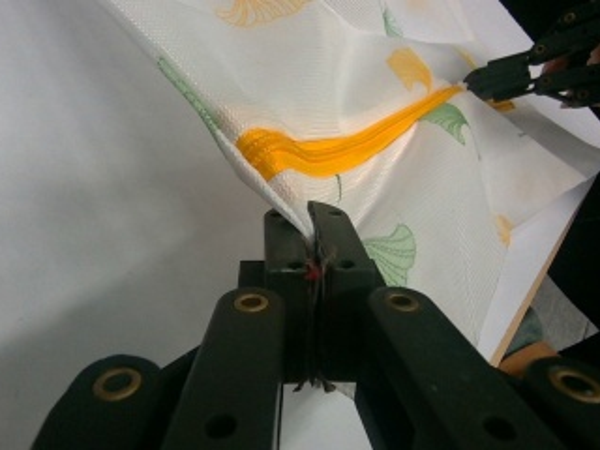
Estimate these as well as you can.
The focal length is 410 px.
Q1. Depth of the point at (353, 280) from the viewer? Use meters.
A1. 0.081 meters

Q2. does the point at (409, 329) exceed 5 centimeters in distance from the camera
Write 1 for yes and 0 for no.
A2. 1

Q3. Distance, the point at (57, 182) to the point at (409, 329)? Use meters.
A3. 0.122 meters

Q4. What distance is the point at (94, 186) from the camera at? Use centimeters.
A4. 13.9 centimeters

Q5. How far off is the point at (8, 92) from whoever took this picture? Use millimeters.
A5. 134 millimeters

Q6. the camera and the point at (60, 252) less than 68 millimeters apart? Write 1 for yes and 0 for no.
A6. 0

